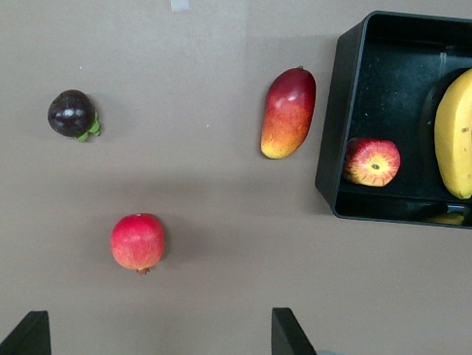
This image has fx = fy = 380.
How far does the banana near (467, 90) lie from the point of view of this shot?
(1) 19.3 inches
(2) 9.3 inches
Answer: (1) 19.3 inches
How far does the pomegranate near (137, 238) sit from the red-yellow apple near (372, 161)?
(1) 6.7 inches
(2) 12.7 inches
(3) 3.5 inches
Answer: (2) 12.7 inches
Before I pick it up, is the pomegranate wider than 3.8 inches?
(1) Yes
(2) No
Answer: (2) No
